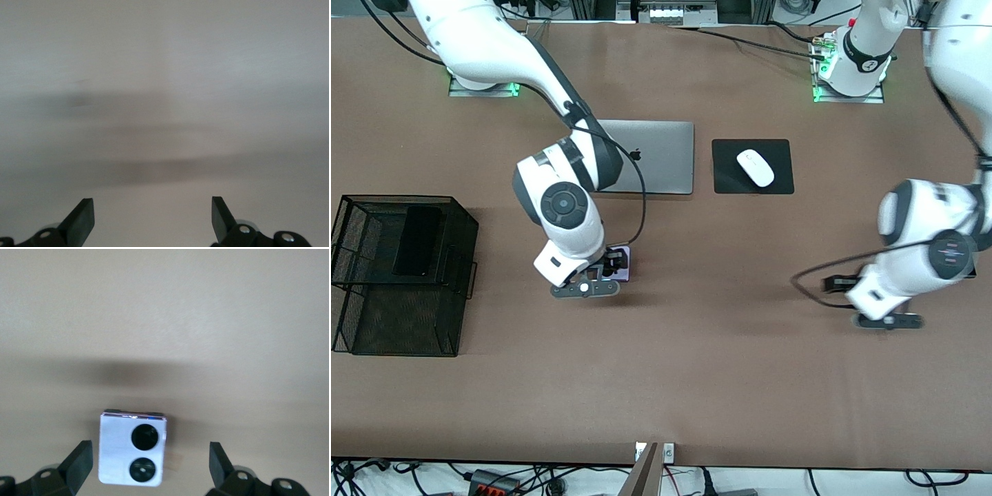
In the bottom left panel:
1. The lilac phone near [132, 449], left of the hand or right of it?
Left.
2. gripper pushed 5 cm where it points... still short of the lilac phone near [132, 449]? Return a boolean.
True
